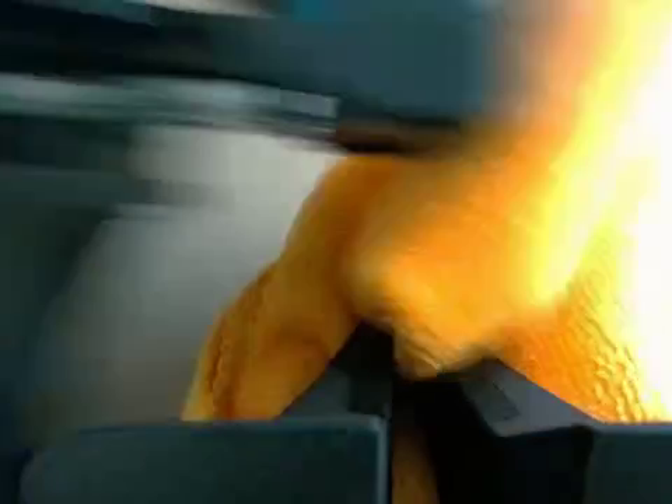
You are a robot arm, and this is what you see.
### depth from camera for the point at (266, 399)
Looking through the camera, the point at (266, 399) is about 9 cm away.

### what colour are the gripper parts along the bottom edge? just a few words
dark grey, nearly black

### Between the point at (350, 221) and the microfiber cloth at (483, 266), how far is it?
As the crow flies, the microfiber cloth at (483, 266) to the point at (350, 221) is 3 cm.

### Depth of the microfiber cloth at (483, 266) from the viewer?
The estimated depth of the microfiber cloth at (483, 266) from the camera is 8 cm.

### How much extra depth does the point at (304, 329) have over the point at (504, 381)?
Taking the point at (504, 381) as the reference, the point at (304, 329) is farther away by 2 cm.

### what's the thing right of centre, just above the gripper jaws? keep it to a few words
a bunched-up textured cloth

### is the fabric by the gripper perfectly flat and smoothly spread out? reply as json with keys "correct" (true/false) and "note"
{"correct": false, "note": "the fabric is bunched up and folded, not spread flat"}

